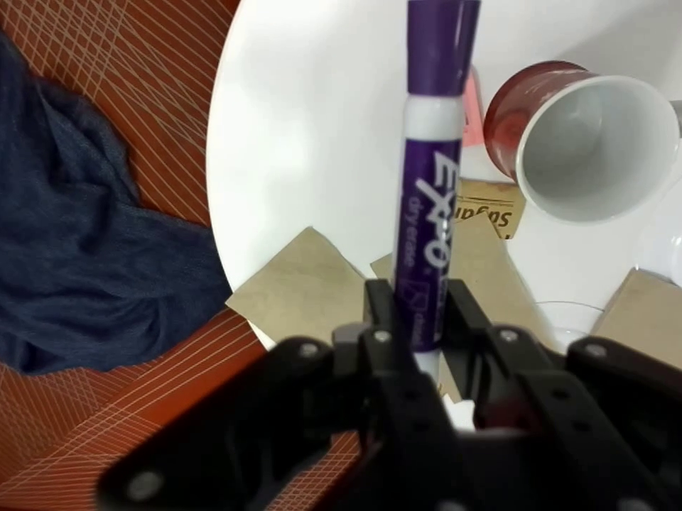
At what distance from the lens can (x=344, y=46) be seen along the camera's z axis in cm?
37.5

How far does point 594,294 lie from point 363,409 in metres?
0.418

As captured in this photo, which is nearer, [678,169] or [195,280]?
[678,169]

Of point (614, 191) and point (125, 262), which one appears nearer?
point (614, 191)

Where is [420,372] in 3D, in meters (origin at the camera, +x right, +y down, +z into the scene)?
(0.016, 0.024, 0.106)

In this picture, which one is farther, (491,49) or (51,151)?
(51,151)

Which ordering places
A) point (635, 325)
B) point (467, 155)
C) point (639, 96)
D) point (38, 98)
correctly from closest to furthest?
point (639, 96) → point (467, 155) → point (635, 325) → point (38, 98)

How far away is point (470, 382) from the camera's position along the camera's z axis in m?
0.141

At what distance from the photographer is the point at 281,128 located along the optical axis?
1.309 ft

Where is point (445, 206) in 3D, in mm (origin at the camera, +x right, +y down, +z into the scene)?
(29, -14, 146)

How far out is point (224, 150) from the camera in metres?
0.403

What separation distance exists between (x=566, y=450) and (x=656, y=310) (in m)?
0.451

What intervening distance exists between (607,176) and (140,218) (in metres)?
0.554

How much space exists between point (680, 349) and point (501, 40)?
327 mm

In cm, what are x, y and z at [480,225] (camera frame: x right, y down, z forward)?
(11.3, -2.5, 43.0)

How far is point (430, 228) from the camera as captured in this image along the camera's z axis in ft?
0.485

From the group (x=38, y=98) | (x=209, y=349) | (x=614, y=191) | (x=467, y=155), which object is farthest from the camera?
(x=209, y=349)

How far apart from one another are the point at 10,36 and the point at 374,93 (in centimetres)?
49.1

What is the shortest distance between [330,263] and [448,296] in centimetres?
29.4

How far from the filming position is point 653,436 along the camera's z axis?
4.34 inches

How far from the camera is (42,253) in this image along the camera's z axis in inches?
25.89

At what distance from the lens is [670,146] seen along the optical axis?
12.65 inches

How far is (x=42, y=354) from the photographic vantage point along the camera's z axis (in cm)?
75.3
